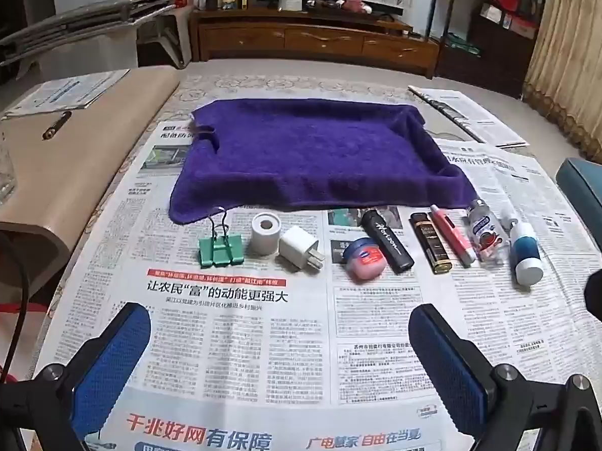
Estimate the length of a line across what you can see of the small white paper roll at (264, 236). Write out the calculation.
Physical size ≈ 4.1 cm
Edge pixels: (263, 255), (267, 212)
Apparent size = sqrt((267 - 263)^2 + (255 - 212)^2) = 43 px
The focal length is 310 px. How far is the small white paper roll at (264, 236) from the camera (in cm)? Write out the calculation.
Distance = focal length * physical size / apparent size = 310 * 4.1 / 43 = 29.6 cm
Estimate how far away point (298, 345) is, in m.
0.24
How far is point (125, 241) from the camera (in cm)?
30.6
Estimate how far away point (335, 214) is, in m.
0.35
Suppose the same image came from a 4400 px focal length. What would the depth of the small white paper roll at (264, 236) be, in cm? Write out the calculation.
Distance = focal length * physical size / apparent size = 4400 * 4.1 / 43 = 419.5 cm
